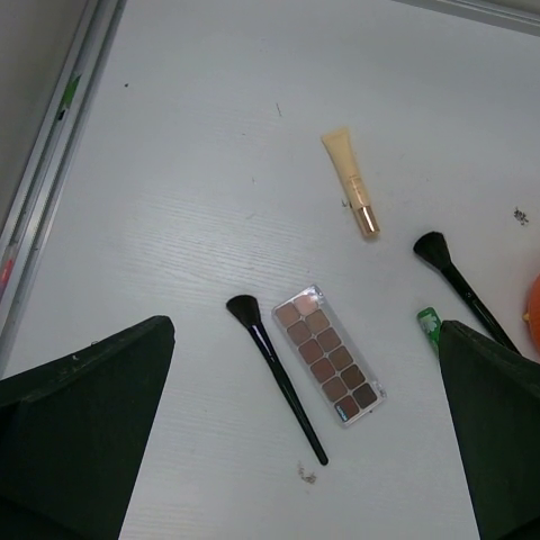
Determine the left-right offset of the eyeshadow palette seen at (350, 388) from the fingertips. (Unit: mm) Right: 34 mm.
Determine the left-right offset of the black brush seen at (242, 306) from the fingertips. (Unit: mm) Left: 68 mm.
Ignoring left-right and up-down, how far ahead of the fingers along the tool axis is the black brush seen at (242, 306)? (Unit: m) 0.161 m.
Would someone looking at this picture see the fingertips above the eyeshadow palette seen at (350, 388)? Yes.
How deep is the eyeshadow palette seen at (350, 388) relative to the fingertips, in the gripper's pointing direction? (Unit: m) 0.101 m.
